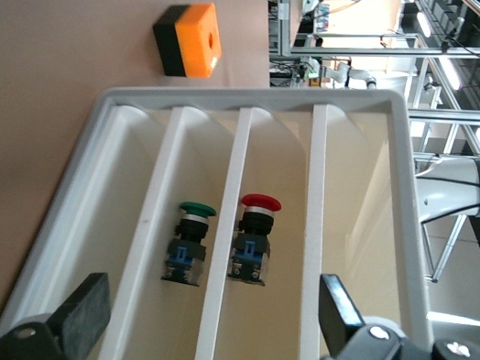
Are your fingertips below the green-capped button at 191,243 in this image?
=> yes
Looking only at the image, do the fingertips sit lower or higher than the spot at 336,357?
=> higher
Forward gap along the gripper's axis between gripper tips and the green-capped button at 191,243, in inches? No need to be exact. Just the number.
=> 7
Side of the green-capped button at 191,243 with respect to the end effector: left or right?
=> left
